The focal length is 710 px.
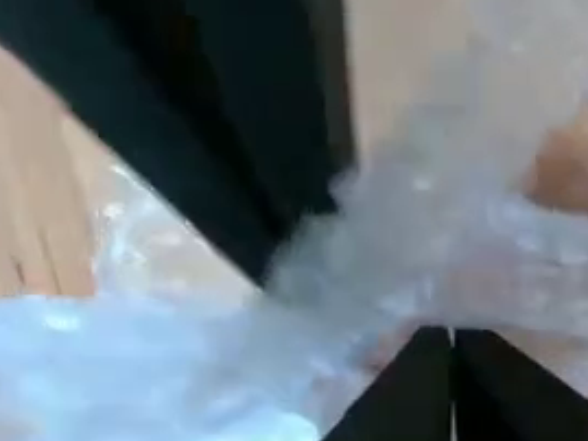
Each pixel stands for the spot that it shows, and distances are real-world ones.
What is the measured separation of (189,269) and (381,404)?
17.4cm

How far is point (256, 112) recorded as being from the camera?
8.8 centimetres

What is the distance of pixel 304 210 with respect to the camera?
3.71 inches

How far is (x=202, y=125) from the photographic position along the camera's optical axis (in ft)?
0.292

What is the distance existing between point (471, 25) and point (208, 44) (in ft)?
0.485

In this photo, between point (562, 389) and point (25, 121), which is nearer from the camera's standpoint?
point (562, 389)

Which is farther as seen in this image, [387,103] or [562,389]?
[387,103]

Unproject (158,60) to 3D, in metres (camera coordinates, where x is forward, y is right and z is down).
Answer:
(0.086, -0.015, -0.019)

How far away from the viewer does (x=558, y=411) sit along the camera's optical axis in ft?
0.229

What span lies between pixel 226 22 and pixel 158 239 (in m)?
0.168

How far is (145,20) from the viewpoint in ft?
0.277

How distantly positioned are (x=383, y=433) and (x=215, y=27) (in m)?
0.049

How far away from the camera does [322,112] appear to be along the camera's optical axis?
0.286 ft

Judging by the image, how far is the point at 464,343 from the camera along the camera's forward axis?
91 mm

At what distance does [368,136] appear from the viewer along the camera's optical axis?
0.221m

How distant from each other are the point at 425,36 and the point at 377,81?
20mm

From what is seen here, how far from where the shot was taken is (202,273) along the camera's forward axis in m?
0.240

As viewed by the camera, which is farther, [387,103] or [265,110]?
[387,103]

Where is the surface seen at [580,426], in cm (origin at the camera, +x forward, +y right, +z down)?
(6.6, 2.8, 2.0)

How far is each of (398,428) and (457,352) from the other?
0.94 inches

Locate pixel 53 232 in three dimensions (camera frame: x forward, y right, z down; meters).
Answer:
(0.258, -0.081, 0.004)
